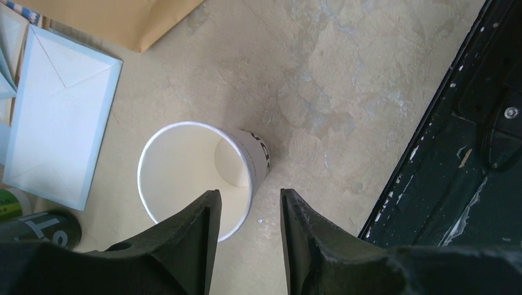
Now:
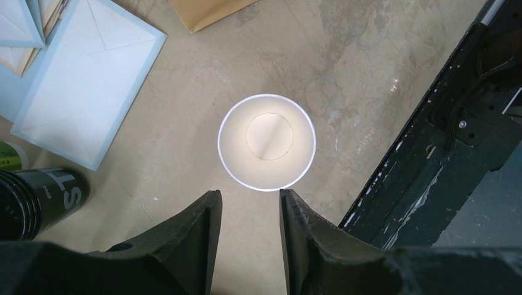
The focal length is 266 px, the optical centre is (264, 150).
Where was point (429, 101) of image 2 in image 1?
[452, 84]
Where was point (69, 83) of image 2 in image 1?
[41, 127]
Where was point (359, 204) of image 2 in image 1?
[367, 235]
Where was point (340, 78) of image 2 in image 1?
[319, 75]
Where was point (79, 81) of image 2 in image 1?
[49, 124]
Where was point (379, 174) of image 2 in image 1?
[390, 194]
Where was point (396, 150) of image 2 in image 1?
[411, 159]
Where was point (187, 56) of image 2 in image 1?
[144, 80]
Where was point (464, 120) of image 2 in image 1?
[513, 106]
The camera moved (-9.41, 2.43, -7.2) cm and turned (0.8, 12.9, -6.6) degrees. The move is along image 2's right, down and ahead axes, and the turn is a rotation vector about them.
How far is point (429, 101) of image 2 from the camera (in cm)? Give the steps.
In image 1: (452, 84)
Lens distortion: small
With the camera's turn undone = (452, 84) rotated by (-0.8, -12.9, 6.6) degrees = (378, 112)
Parallax in x = 378 - 429 = -51 px
Pixels from centre = 378 - 264 = 114 px
Depth = (focal length * move right - pixels from centre * move ahead) / parallax = (266 * (-9.41) - 114 * (-7.2)) / (-51) = (-2503.06 - (-820.8)) / (-51) = -1682.26 / (-51) = 33.0 cm
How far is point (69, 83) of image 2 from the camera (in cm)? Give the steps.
In image 1: (41, 127)
Lens distortion: small
With the camera's turn undone = (41, 127) rotated by (-0.8, -12.9, 6.6) degrees = (-81, 89)
Parallax in x = -81 - 69 = -150 px
Pixels from centre = -81 - 264 = -345 px
Depth = (focal length * move right - pixels from centre * move ahead) / parallax = (266 * (-9.41) - (-345) * (-7.2)) / (-150) = (-2503.06 - 2484) / (-150) = -4987.06 / (-150) = 33.2 cm
